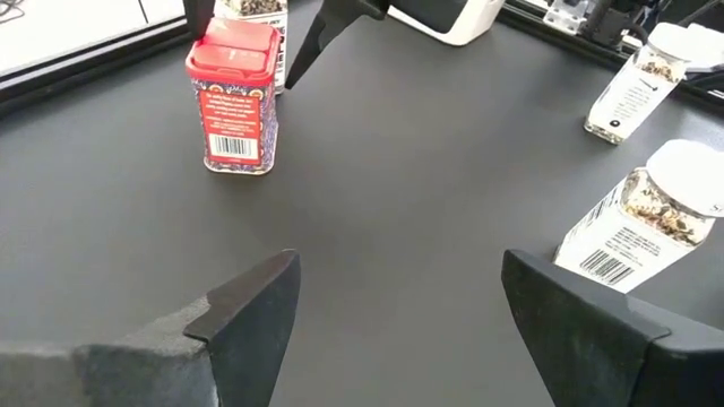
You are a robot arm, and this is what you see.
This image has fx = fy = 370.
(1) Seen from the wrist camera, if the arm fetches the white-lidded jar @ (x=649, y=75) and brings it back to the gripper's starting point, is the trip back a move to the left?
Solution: Yes
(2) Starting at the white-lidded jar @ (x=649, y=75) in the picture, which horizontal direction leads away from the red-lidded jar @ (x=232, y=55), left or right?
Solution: Right
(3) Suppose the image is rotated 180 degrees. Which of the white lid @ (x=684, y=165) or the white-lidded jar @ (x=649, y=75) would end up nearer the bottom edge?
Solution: The white-lidded jar
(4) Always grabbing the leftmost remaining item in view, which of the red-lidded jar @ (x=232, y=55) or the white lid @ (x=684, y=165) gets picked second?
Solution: The white lid
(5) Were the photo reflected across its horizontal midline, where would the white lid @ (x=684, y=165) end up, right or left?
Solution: Right
